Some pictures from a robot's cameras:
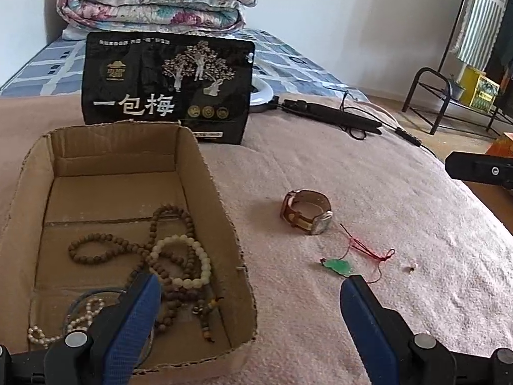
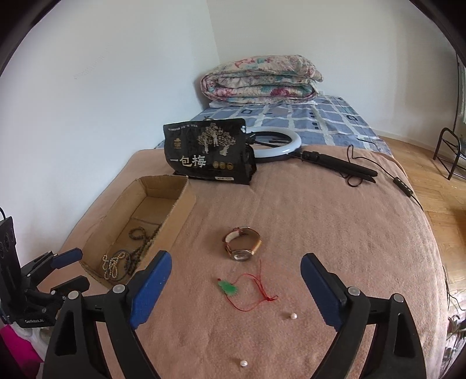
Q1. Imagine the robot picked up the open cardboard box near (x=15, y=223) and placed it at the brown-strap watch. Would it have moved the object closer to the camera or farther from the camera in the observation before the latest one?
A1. Farther

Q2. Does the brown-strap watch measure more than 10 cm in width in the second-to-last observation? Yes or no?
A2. No

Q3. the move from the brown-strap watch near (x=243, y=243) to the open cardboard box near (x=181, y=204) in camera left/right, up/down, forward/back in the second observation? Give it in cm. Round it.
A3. Left: 11 cm, up: 6 cm, forward: 4 cm

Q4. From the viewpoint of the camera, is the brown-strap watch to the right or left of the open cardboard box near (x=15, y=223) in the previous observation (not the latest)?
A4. Right

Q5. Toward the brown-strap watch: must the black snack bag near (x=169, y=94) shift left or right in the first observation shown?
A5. Right

